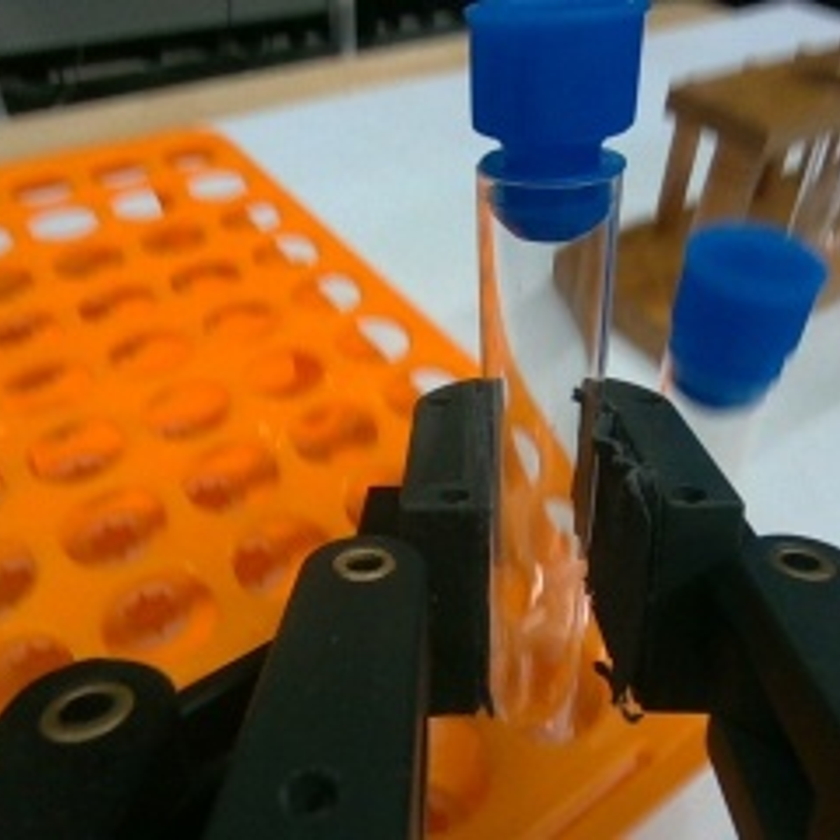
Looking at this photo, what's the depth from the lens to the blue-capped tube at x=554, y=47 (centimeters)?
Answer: 6
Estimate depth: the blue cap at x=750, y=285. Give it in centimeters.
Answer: 8
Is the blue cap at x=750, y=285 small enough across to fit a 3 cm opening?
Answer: yes
